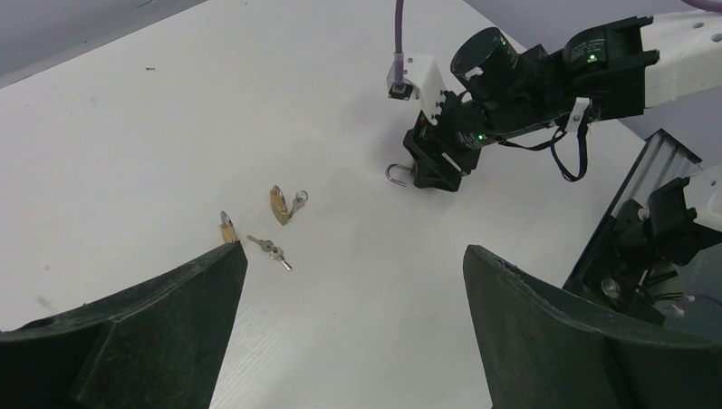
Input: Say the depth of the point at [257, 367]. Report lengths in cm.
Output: 41.6 centimeters
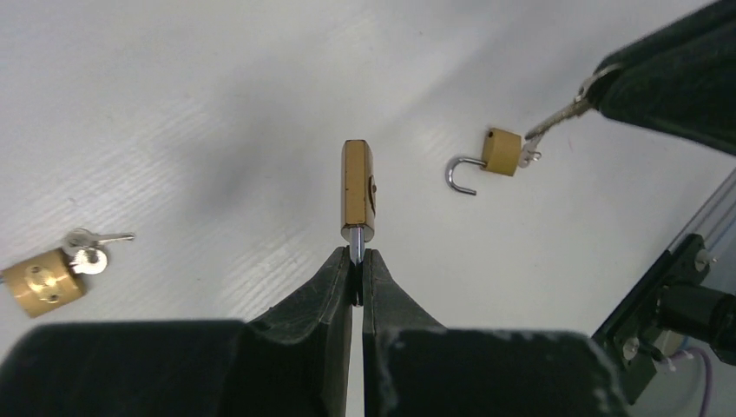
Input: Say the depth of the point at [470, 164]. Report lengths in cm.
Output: 32.3 centimeters
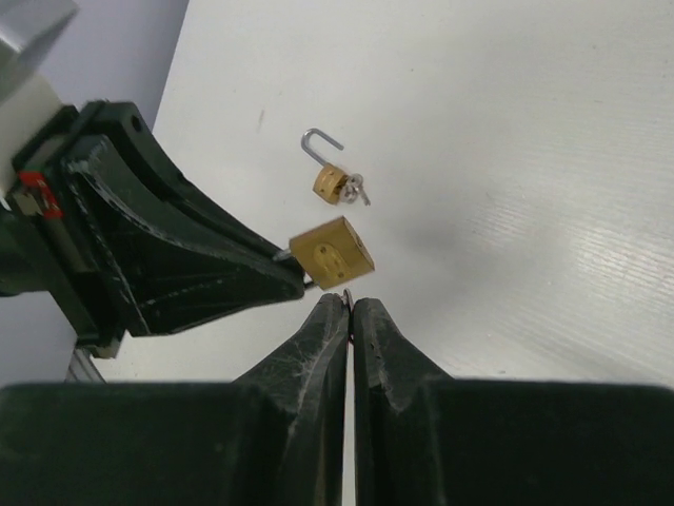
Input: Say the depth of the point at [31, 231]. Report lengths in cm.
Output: 17.2 centimeters
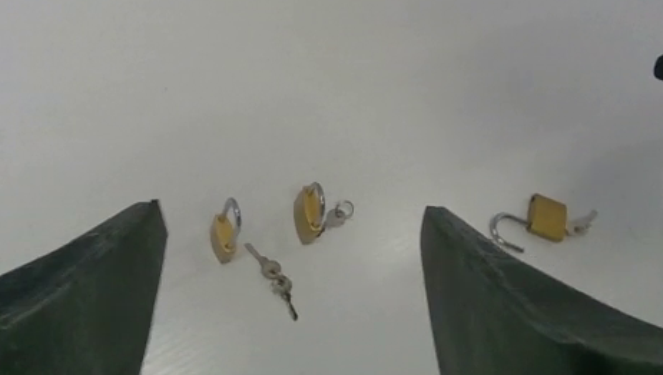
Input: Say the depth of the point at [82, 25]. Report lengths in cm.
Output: 50.5 centimeters
